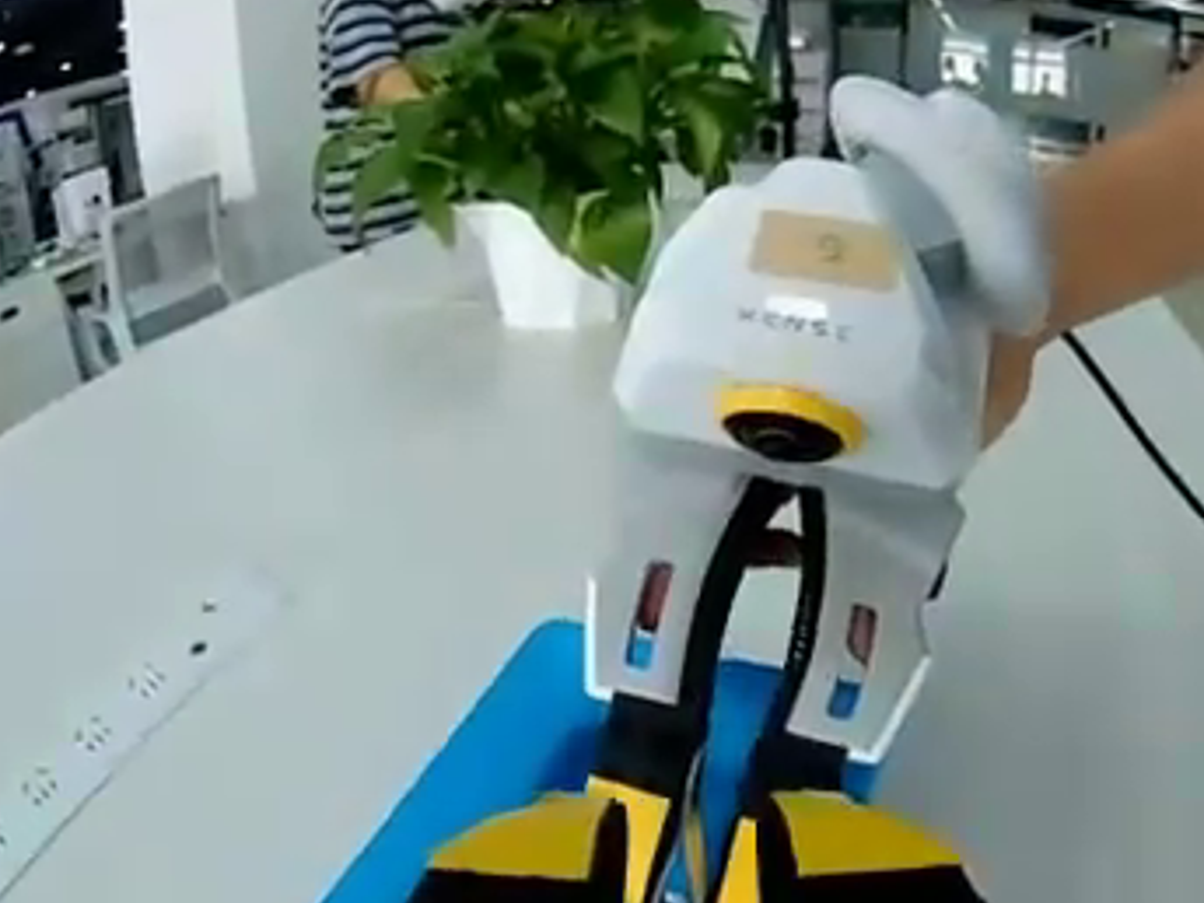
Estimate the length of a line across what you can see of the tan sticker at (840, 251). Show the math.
Actual size ≈ 2.4 cm
Edges: (756, 240), (898, 260)
Apparent size = √((898 - 756)² + (260 - 240)²) = 143 px
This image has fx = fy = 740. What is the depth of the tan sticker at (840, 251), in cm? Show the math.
Distance = focal length · actual size / apparent size = 740 · 2.4 / 143 = 12.4 cm
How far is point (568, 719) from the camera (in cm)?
25.5
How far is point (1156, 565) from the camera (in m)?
0.331
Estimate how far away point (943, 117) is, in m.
0.121
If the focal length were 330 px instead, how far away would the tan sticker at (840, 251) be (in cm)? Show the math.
Distance = focal length · actual size / apparent size = 330 · 2.4 / 143 = 5.5 cm
